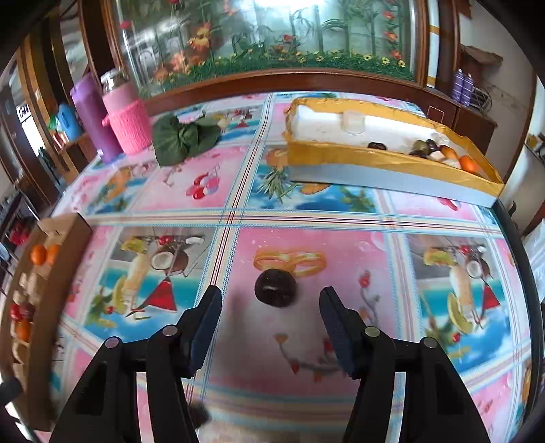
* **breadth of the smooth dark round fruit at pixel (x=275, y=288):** 0.026 m
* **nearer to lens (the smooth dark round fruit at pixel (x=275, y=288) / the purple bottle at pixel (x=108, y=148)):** the smooth dark round fruit
